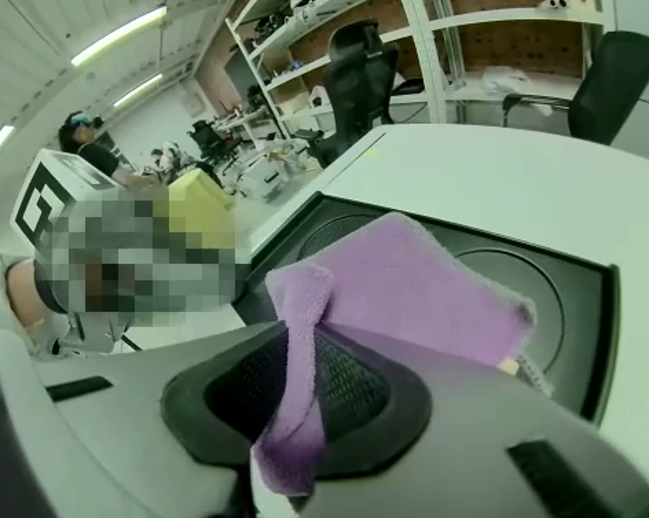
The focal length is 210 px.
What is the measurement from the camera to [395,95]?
3.820 feet

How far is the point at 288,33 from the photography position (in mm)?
1216

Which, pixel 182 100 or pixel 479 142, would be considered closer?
pixel 479 142

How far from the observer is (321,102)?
5.842 feet

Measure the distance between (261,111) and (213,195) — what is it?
2627 millimetres

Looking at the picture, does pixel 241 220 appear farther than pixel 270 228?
Yes

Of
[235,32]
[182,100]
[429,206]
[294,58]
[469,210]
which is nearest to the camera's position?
[469,210]

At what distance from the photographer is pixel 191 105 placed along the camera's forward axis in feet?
13.13

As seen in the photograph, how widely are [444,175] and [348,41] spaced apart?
0.90 m

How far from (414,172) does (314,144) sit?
1.12m

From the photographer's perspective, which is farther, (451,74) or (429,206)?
(451,74)

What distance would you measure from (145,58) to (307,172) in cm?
426.8

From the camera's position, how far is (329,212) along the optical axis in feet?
1.05

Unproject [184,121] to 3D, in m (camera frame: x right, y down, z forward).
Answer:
(-3.822, -3.675, 4.126)

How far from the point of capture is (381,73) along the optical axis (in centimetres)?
79.9

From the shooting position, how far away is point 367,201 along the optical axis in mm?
306

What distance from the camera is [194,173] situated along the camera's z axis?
135.4 cm

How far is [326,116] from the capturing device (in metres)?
2.42

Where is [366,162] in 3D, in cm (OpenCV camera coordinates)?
(8.6, -18.5, 37.6)

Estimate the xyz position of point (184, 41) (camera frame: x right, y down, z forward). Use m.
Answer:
(-2.857, -4.433, 2.266)

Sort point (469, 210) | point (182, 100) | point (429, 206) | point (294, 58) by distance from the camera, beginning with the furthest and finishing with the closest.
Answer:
point (182, 100)
point (294, 58)
point (429, 206)
point (469, 210)

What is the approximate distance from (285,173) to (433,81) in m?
1.78

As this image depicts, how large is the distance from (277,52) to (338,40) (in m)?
2.36
